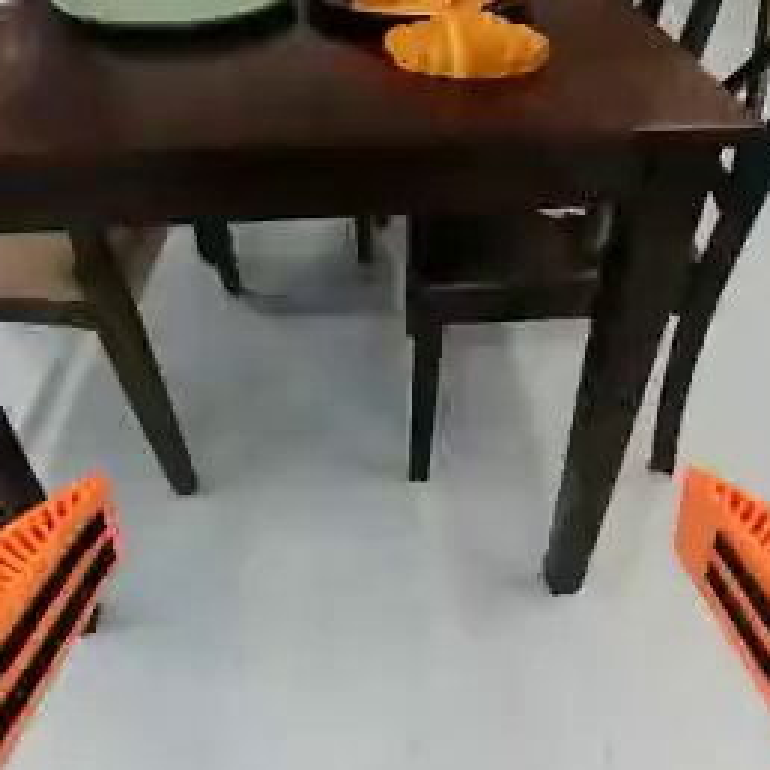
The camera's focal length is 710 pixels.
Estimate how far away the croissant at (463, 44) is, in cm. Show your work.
Physical size ~ 14.0 cm
Edges: (386, 44), (547, 44)
Apparent size = 547 - 386 = 161 px
Depth = focal length * physical size / apparent size = 710 * 14.0 / 161 = 61.7 cm
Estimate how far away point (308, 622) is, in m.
0.989
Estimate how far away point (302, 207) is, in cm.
56.0
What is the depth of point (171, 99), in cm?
57.3
